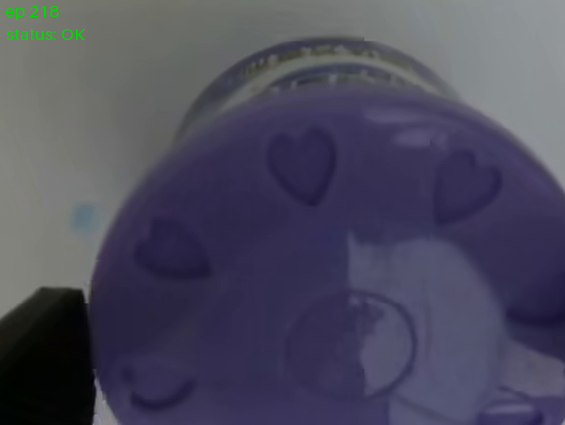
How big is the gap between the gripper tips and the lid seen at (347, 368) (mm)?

12 mm

